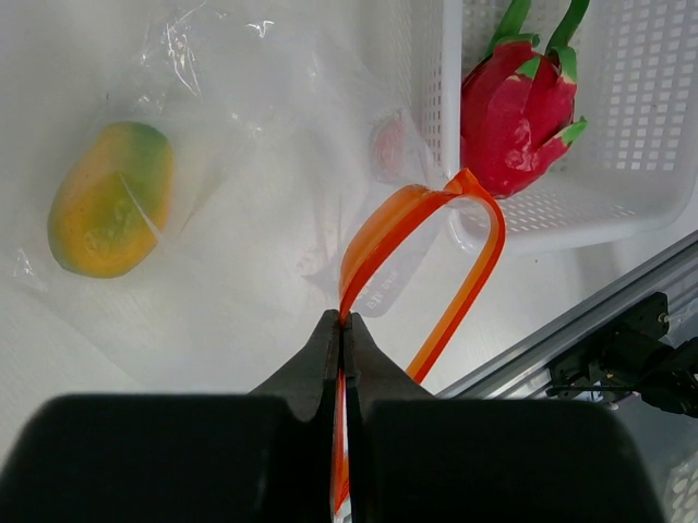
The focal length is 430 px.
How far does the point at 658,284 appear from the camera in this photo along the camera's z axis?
563 mm

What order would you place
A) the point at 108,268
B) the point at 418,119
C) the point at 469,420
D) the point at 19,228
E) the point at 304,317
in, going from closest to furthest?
the point at 469,420
the point at 108,268
the point at 19,228
the point at 418,119
the point at 304,317

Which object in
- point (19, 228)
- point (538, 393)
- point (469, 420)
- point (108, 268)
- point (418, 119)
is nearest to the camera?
point (469, 420)

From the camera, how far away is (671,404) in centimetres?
45.5

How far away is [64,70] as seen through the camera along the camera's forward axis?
0.28 meters

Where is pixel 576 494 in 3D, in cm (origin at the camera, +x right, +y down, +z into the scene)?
(1.5, 1.6, 2.9)

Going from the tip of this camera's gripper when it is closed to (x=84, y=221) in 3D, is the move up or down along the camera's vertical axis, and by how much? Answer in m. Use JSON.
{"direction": "up", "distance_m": 0.046}

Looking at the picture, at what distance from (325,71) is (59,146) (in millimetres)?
204

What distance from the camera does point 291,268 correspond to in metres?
0.38

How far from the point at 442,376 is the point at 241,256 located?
264mm

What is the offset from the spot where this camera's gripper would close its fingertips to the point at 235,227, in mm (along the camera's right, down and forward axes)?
(-94, -51, 203)

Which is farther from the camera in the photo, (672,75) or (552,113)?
(672,75)

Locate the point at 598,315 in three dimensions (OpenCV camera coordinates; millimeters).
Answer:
(317, 64, 540)

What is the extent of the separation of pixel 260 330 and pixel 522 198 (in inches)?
10.89

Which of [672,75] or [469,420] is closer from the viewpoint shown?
[469,420]

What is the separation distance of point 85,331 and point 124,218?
12.5cm

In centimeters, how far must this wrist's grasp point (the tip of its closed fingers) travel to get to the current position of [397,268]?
27.2

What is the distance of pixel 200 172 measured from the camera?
13.05 inches

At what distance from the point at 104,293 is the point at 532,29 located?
1.452ft

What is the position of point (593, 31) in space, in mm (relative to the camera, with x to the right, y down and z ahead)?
(240, -232, 415)

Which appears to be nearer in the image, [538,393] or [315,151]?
[315,151]

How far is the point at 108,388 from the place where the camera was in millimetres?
352

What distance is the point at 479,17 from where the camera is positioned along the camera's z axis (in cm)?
37.4

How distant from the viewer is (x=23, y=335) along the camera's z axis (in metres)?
0.32

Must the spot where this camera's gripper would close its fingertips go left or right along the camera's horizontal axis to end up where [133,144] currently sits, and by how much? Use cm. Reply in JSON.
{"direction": "left", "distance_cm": 14.5}

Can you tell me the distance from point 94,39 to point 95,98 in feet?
0.12

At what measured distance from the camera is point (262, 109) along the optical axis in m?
0.34
